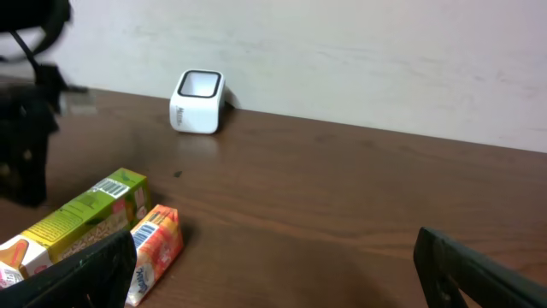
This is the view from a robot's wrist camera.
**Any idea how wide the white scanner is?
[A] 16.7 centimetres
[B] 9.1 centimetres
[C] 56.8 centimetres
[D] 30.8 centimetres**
B

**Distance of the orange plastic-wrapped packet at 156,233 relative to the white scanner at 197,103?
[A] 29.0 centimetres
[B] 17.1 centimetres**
A

